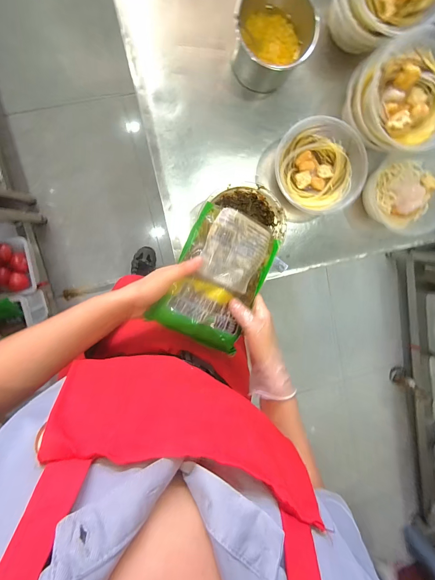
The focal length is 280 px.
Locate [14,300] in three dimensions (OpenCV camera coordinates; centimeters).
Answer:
(-69.5, 2.9, 95.0)

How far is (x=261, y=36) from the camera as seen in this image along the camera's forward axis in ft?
1.49

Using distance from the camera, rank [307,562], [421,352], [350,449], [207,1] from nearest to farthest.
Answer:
1. [307,562]
2. [207,1]
3. [421,352]
4. [350,449]

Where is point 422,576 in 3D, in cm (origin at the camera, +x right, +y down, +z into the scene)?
(122.6, 169.6, 178.9)

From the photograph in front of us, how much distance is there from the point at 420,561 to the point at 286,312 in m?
1.75

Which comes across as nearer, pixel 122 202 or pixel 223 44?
pixel 223 44

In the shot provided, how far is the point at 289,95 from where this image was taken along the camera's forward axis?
0.51 meters

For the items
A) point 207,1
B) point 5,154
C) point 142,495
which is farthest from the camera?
point 5,154

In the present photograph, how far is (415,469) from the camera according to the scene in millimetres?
1707

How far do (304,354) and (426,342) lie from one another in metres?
0.60

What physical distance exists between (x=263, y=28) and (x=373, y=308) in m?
1.42

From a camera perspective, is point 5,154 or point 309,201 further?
point 5,154

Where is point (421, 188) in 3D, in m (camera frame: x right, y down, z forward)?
(0.397, -0.202, 0.522)

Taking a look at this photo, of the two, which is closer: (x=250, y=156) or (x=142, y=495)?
(x=142, y=495)

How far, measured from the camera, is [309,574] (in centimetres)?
20.1

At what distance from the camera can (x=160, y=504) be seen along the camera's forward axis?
8.01 inches

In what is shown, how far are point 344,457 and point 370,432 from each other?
0.21 m

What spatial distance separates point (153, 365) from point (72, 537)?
16.1cm

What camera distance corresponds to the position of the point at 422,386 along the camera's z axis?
1.54 metres

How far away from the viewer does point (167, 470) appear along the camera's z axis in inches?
7.97

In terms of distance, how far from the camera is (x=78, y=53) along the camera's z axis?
56.57 inches

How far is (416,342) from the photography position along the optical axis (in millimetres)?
1463

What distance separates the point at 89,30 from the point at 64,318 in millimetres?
1883
